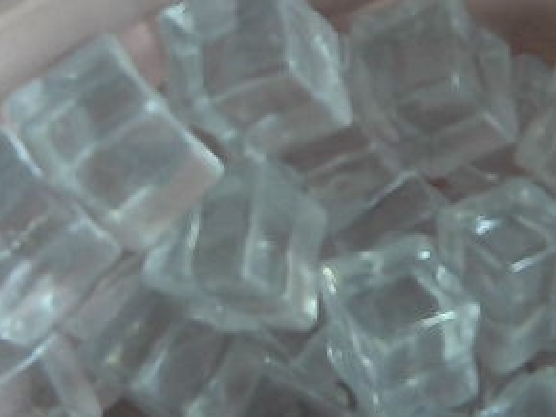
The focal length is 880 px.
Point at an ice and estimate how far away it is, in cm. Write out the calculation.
Position in the image: (106, 138)
Edges: (48, 70), (174, 217)
Size in pixels = √((174 − 48)² + (217 − 70)²) = 194 px
True size ≈ 2.9 cm
Distance = focal length × true size ÷ size in pixels = 880 × 2.9 ÷ 194 = 13.2 cm
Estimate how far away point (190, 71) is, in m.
0.14
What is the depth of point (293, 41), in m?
0.14
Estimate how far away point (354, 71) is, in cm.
14.6
